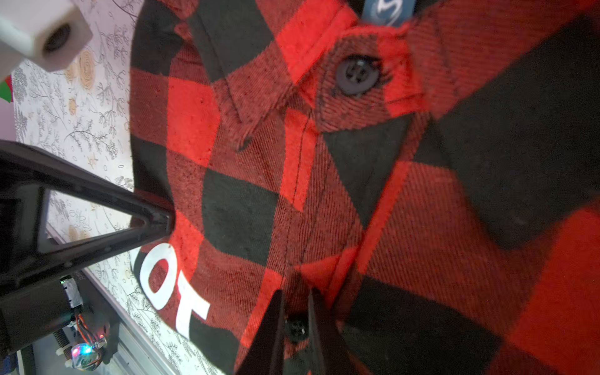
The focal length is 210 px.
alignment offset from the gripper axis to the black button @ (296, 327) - 0.1 centimetres right and 0.5 centimetres down.
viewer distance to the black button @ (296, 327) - 9.0 centimetres.
